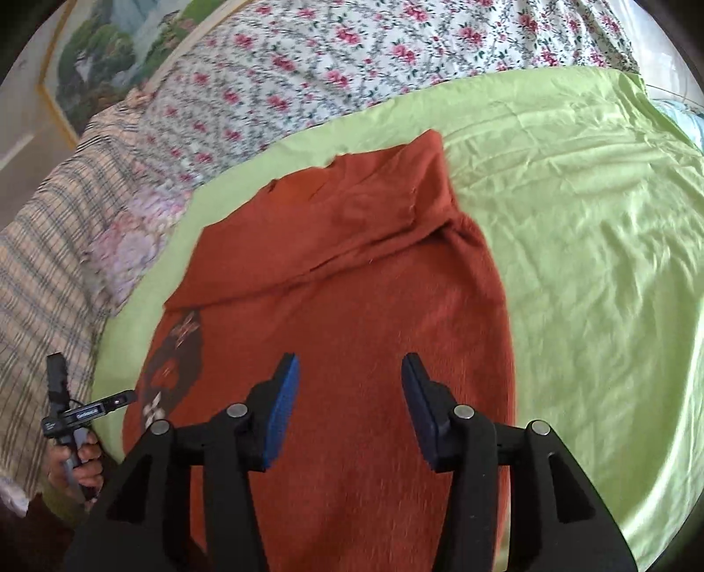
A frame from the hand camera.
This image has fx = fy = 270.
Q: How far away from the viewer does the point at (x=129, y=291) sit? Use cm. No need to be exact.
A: around 61 cm
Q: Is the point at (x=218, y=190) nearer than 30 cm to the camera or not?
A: nope
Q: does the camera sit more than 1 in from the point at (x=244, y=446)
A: yep
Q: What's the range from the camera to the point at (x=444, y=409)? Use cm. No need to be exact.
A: around 8 cm
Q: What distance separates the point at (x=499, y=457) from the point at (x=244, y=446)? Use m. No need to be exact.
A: around 0.08 m
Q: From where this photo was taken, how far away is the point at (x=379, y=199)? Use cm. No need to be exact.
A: around 29 cm
